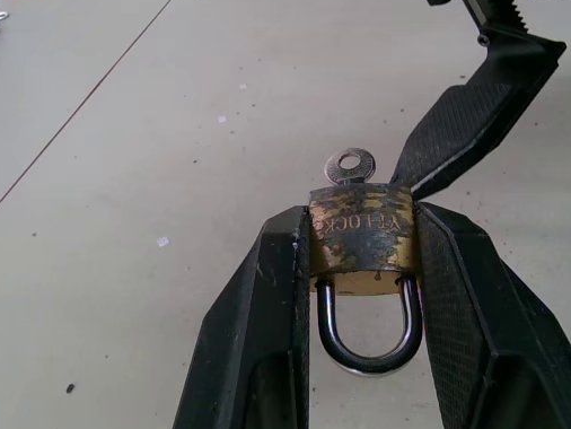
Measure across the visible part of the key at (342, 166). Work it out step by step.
True size ≈ 1.3 cm
Edges: (323, 168), (375, 163)
Size in pixels = √((375 − 323)² + (168 − 163)²) = 52 px
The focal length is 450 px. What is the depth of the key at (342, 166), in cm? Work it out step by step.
Depth = focal length × true size / size in pixels = 450 × 1.3 / 52 = 11.2 cm
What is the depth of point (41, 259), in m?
0.206
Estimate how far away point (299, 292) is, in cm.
6.9
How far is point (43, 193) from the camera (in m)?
0.235
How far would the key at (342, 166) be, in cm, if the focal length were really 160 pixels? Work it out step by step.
Depth = focal length × true size / size in pixels = 160 × 1.3 / 52 = 4.0 cm
